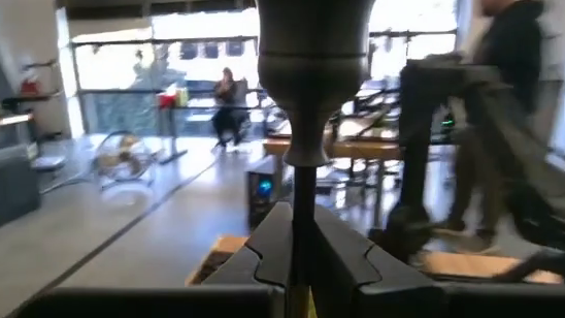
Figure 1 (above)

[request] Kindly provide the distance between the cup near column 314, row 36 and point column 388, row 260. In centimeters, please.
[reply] Straight line: 5.0 cm.
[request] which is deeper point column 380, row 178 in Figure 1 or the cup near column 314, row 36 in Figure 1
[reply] I think point column 380, row 178 in Figure 1.
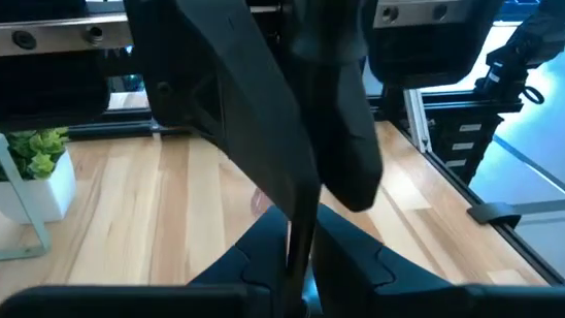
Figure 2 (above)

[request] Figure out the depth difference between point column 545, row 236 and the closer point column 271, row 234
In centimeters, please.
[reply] Just about 150.0 cm.
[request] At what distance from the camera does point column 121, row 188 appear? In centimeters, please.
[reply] 44.7 cm from the camera.
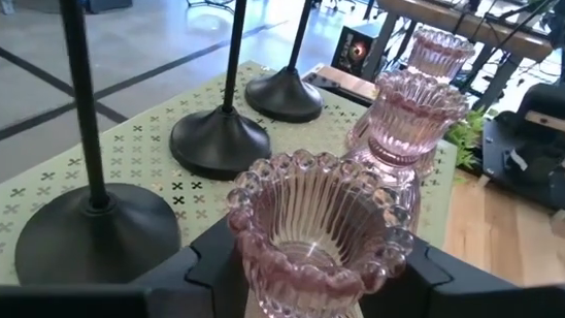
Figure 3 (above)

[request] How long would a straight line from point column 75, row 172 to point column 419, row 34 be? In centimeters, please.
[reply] Around 22.8 cm.
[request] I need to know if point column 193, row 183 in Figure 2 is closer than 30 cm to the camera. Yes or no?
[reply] No.
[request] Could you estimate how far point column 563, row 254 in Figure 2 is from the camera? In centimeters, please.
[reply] Approximately 149.4 cm.
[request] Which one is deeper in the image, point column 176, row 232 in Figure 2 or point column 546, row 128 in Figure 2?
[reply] Point column 546, row 128 in Figure 2 is farther.
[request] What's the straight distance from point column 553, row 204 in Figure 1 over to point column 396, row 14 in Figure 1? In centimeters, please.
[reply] Straight line: 405.0 cm.
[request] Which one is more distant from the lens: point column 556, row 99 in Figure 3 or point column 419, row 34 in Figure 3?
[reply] Point column 556, row 99 in Figure 3 is further away.
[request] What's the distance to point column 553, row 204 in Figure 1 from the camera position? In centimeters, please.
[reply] Close to 35.1 cm.
